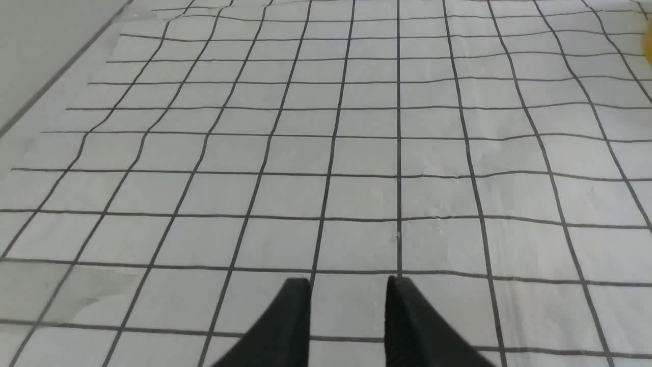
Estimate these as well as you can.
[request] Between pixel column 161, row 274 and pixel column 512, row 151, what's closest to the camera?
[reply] Pixel column 161, row 274
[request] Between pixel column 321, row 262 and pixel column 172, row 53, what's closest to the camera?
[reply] Pixel column 321, row 262
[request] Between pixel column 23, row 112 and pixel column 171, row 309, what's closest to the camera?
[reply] Pixel column 171, row 309
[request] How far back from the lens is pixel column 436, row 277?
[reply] 25.0 cm
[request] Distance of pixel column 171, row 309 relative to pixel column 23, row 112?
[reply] 26.7 cm
